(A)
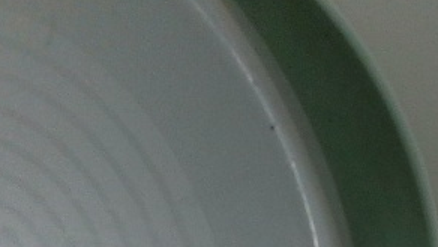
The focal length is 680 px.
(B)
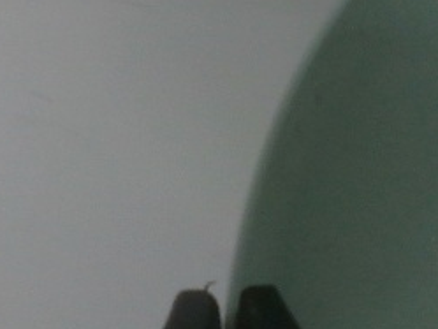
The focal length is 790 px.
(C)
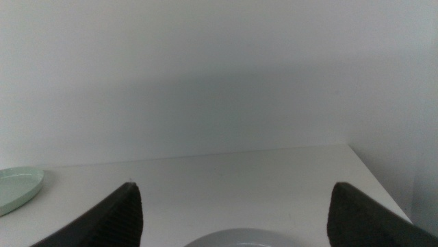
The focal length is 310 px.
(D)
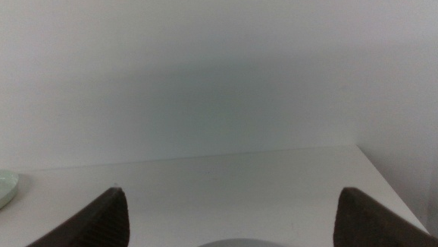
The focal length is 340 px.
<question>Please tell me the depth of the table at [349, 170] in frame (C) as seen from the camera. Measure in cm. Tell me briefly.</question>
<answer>Maybe 54.4 cm.</answer>
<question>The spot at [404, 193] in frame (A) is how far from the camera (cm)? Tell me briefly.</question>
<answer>Close to 15.1 cm.</answer>
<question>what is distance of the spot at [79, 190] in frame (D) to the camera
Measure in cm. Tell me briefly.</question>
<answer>Around 59.0 cm.</answer>
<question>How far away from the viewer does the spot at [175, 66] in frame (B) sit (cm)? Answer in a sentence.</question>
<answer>The camera is 30.8 cm from the spot at [175, 66] in frame (B).</answer>
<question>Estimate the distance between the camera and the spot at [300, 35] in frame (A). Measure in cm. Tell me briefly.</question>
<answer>Somewhere near 15.7 cm.</answer>
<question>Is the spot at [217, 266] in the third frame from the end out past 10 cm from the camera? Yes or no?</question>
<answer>Yes</answer>
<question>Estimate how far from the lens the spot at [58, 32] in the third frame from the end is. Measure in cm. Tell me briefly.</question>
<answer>Somewhere near 30.5 cm.</answer>
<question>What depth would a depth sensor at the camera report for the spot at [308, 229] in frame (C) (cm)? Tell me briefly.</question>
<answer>I'd say 40.7 cm.</answer>
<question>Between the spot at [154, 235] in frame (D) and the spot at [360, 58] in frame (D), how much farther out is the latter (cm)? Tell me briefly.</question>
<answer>by 14.7 cm</answer>
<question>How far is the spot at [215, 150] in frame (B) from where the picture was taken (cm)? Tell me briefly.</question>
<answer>30.2 cm.</answer>
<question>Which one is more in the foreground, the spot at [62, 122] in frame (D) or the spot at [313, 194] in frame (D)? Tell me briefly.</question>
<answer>The spot at [313, 194] in frame (D) is in front.</answer>
